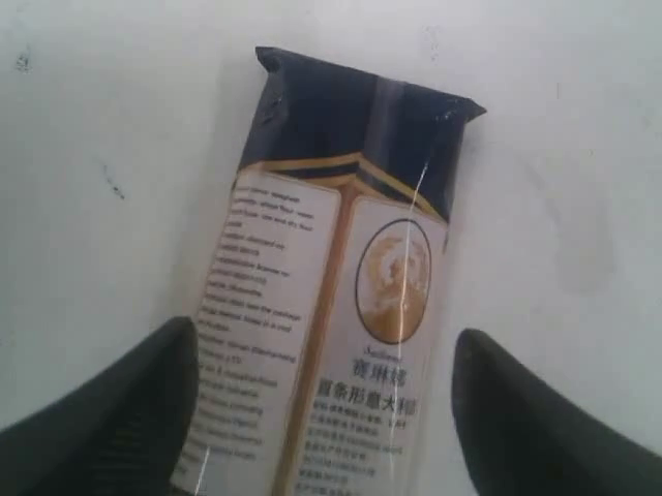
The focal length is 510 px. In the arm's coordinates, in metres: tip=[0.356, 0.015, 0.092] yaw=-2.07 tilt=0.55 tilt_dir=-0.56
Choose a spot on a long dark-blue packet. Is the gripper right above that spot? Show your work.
Long dark-blue packet: pixel (331, 280)
Spot straight below the gripper: (317, 348)
Error right in the picture: about 0.004 m
Error up in the picture: about 0.025 m
Picture right, in the arm's axes = (cos(yaw), sin(yaw)) = (cos(-2.07), sin(-2.07)) = (-0.479, -0.878)
Picture up, in the arm's axes = (-sin(yaw), cos(yaw)) = (0.878, -0.479)
Move = error right * picture right + error up * picture up = 0.004 * (-0.479, -0.878) + 0.025 * (0.878, -0.479) = (0.020, -0.015) m
Target = tip + move = (0.356, 0.015) + (0.020, -0.015) = (0.376, 0.000) m
Length of the move = sqrt(0.020^2 + (-0.015)^2) = 0.025 m
Lined up (within 0.02 m)? 0.025 >= 0.02, so no
